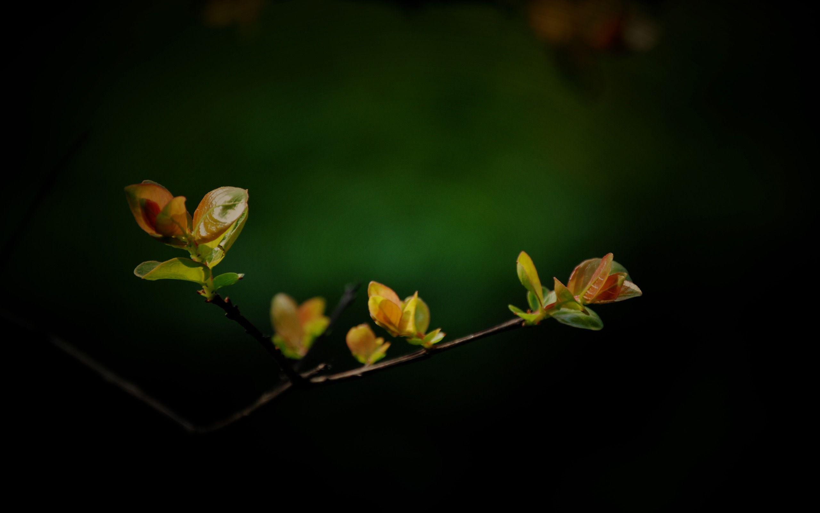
Prompt: What would the thin dark branch at (415,355) measure tip to tip in centimeters? No need to be exact.
Response: 5 centimetres

Prompt: Determine the physical width of the orange-tinged leaf at (218,213). Use centimeters. No need to be exact.
Response: 1 centimetre

Prompt: What's the z-distance of the green leaf at (174,270) from the camera in centimeters? No need to be exact.
Response: 11 centimetres

